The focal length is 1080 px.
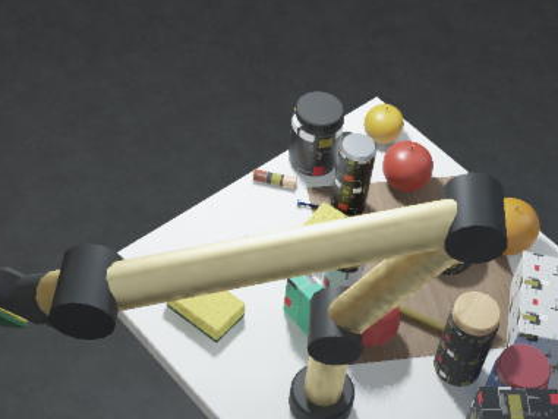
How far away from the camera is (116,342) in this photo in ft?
8.119

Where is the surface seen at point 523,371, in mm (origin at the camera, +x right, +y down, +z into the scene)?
(302, 200, 1325)

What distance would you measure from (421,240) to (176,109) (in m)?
1.968

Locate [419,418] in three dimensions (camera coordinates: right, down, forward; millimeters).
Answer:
(181, 269, 1386)

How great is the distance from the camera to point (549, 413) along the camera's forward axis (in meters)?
1.224

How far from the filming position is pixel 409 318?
1.471 m

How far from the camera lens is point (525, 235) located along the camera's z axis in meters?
1.507

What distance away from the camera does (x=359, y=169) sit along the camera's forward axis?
149.5 centimetres

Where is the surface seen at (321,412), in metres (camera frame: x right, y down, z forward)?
(0.053, 0.252, 1.343)

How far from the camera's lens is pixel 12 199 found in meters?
2.712

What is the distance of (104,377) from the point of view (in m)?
2.416

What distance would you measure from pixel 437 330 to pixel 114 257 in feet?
1.888

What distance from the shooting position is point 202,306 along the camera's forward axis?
143.6cm

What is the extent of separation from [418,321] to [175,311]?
33.1 centimetres

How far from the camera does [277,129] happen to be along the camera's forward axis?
2928 millimetres
